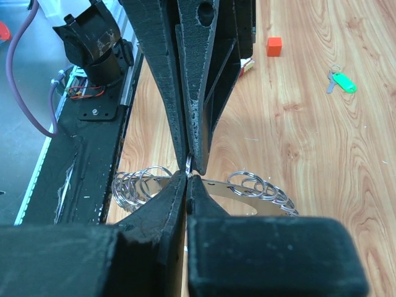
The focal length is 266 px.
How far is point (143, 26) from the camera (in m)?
0.12
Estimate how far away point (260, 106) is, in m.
0.46
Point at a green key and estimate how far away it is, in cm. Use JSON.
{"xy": [344, 81], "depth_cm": 46.9}
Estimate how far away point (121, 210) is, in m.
0.39
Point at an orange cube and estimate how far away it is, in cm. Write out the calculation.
Pixel: (274, 46)
Edge pixels: (274, 36), (274, 56)
Size in the image = 56 - 36 = 20 px
Physical size: about 3.6 cm
Depth = focal length * physical size / size in the image = 266 * 3.6 / 20 = 47.9 cm
